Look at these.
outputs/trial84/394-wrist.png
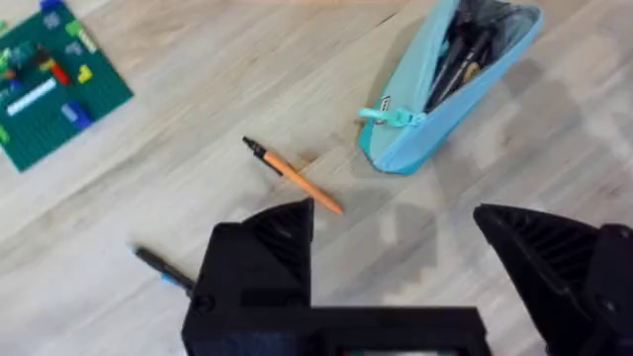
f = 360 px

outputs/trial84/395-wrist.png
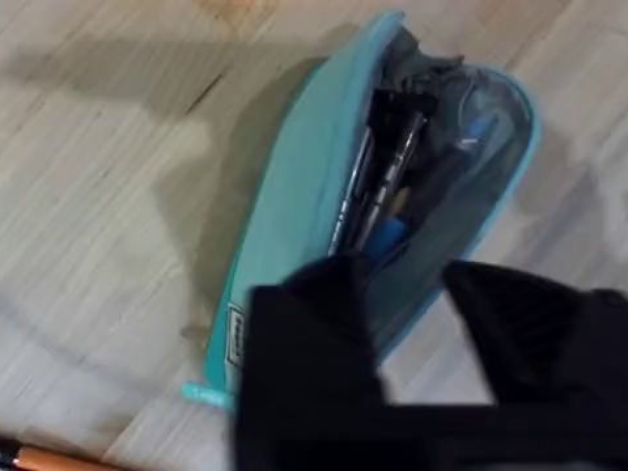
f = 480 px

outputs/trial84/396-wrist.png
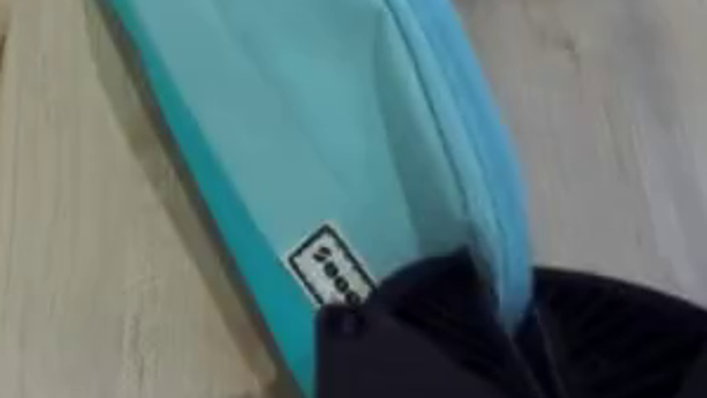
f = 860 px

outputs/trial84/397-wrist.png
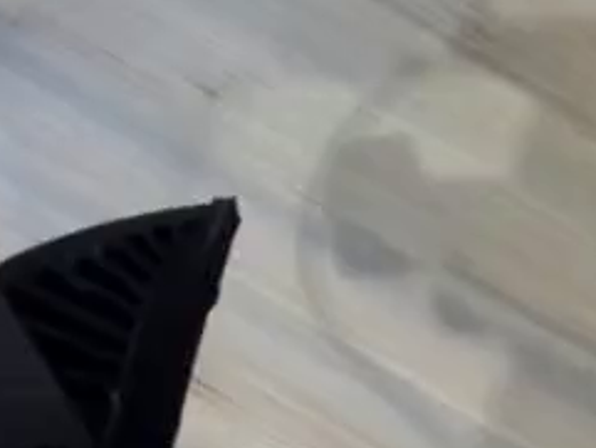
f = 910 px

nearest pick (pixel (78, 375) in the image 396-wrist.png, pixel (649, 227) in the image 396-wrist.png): Pixel (78, 375) in the image 396-wrist.png
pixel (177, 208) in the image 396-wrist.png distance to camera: 0.270 m
